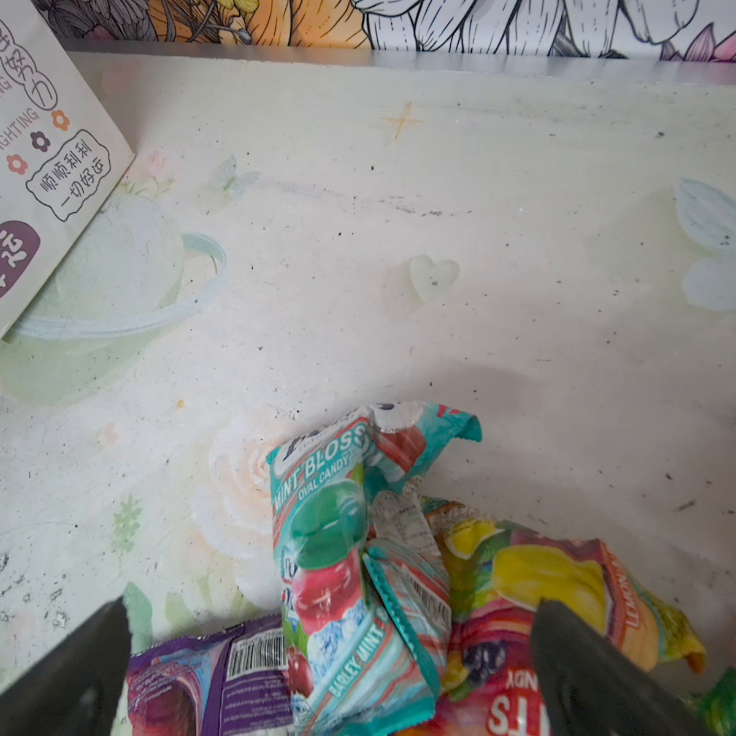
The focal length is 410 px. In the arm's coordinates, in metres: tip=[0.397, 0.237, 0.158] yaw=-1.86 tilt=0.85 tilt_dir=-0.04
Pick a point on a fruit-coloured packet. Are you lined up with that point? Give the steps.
Fruit-coloured packet: at (364, 578)
Where the gripper would land, going straight down: (371, 597)
Offset right in the image ≈ -0.003 m
Offset up in the image ≈ 0.005 m
Image right, in the arm's axes = (cos(yaw), sin(yaw)) = (cos(-1.86), sin(-1.86)) = (-0.285, -0.958)
Image up, in the arm's axes = (-sin(yaw), cos(yaw)) = (0.958, -0.285)
Move = offset right × image right + offset up × image up = -0.003 × (-0.285, -0.958) + 0.005 × (0.958, -0.285) = (0.006, 0.001) m
New position = tip + move = (0.397, 0.237) + (0.006, 0.001) = (0.403, 0.238) m
Length of the move = √(0.006² + 0.001²) = 0.006 m
Lined up (within 0.02 m)? 0.006 < 0.02, so yes
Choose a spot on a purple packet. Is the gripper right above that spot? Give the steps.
Purple packet: at (205, 686)
Where the gripper would land, going straight down: (371, 597)
Offset right in the image ≈ -0.092 m
Offset up in the image ≈ -0.042 m
Image right, in the arm's axes = (cos(yaw), sin(yaw)) = (cos(-1.86), sin(-1.86)) = (-0.285, -0.958)
Image up, in the arm's axes = (-sin(yaw), cos(yaw)) = (0.958, -0.285)
Move = offset right × image right + offset up × image up = -0.092 × (-0.285, -0.958) + (-0.042) × (0.958, -0.285) = (-0.014, 0.100) m
New position = tip + move = (0.397, 0.237) + (-0.014, 0.100) = (0.383, 0.337) m
Length of the move = √((-0.014)² + 0.100²) = 0.101 m
Lined up (within 0.02 m)? 0.101 ≥ 0.02, so no
